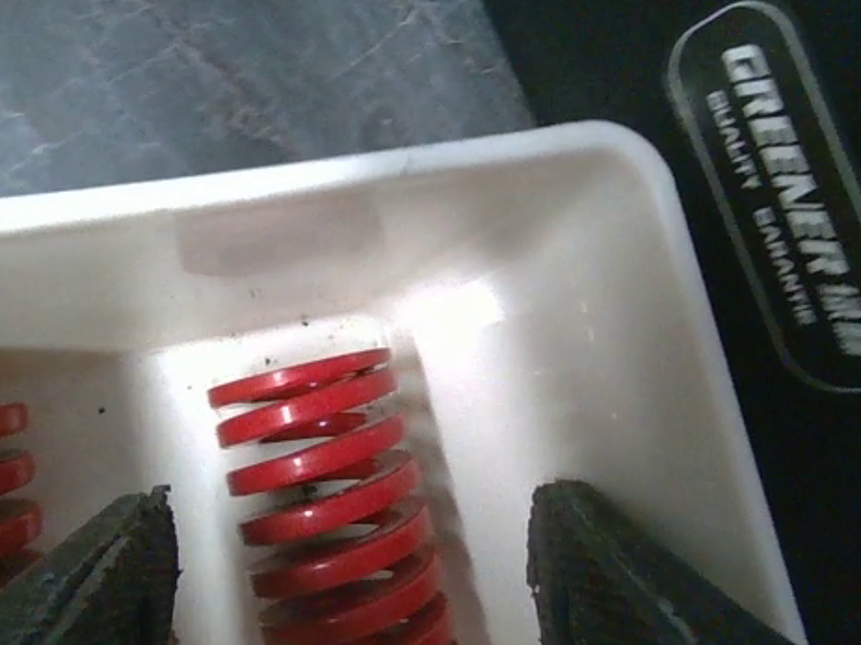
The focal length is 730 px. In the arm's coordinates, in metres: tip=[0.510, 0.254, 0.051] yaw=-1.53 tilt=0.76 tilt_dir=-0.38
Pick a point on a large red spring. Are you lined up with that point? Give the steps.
Large red spring: pixel (333, 523)
Where the gripper would land, going straight down: (317, 520)
Offset right in the image ≈ 0.002 m
Offset up in the image ≈ 0.000 m
Image right, in the arm's axes = (cos(yaw), sin(yaw)) = (cos(-1.53), sin(-1.53)) = (0.041, -0.999)
Image up, in the arm's axes = (-sin(yaw), cos(yaw)) = (0.999, 0.041)
Move = offset right × image right + offset up × image up = 0.002 × (0.041, -0.999) + 0.000 × (0.999, 0.041) = (0.000, -0.002) m
Goal = tip + move = (0.510, 0.254) + (0.000, -0.002) = (0.510, 0.252) m
Length of the move = √(0.000² + (-0.002)²) = 0.002 m
Lined up (within 0.02 m)? 0.002 < 0.02, so yes
